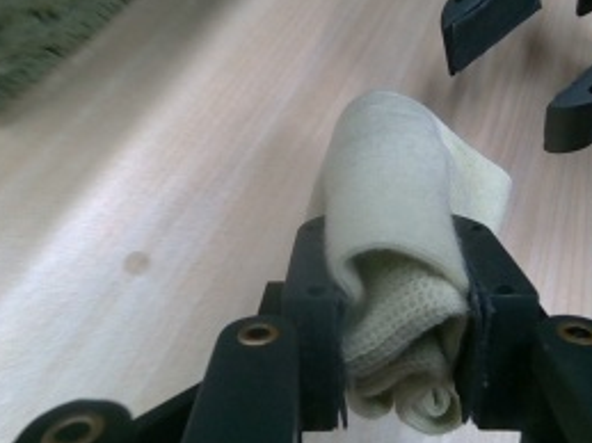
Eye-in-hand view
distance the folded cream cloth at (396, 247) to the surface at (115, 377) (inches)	3
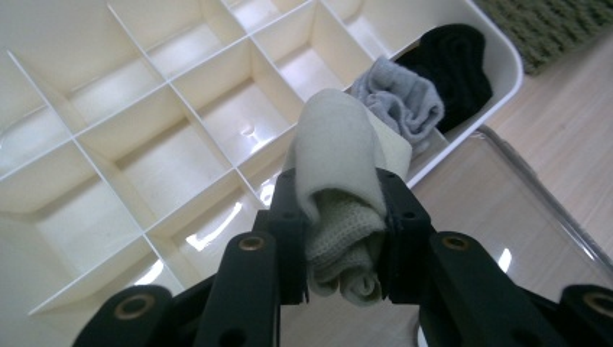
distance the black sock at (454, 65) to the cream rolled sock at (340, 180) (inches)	6
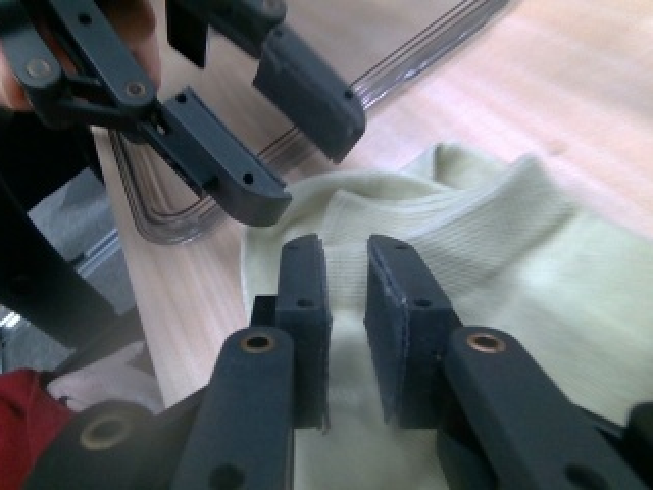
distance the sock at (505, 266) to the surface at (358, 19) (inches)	6
